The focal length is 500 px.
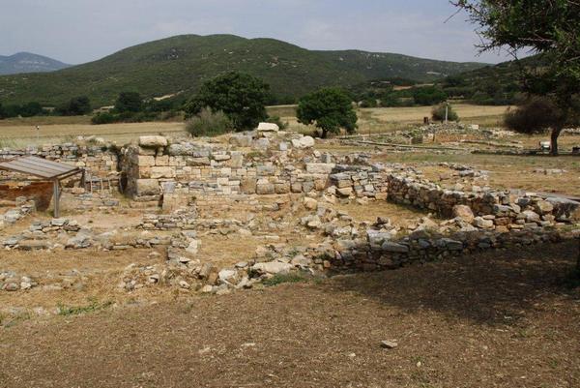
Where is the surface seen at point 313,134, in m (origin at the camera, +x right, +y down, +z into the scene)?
(2.27, -5.66, 48.09)

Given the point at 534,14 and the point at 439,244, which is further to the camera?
the point at 439,244

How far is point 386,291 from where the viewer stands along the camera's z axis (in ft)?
24.2

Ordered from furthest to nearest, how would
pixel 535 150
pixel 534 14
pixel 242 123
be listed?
pixel 242 123
pixel 535 150
pixel 534 14

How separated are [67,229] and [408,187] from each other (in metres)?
9.96

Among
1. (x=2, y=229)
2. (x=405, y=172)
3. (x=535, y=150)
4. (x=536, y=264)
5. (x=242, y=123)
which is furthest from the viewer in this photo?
(x=242, y=123)

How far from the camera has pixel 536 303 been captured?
6.34 m

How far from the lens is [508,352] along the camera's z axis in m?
5.14

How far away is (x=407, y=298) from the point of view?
6961 millimetres

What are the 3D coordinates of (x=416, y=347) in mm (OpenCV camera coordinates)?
(1352, 1647, 5367)

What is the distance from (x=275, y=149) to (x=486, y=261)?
13173mm

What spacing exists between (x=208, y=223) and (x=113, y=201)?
16.8 feet

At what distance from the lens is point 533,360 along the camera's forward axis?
4.96m

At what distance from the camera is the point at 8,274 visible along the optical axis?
960 centimetres

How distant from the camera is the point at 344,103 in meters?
48.4

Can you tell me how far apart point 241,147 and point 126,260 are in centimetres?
1043

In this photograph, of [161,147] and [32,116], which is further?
[32,116]

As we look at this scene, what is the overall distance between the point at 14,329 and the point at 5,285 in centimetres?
254

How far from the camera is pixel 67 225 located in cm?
1323

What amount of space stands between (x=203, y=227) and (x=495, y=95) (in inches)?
2793

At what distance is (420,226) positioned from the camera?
10984 mm

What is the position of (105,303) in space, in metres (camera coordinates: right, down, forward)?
(-3.10, 1.84, 8.42)

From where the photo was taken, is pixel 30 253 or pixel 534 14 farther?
pixel 30 253
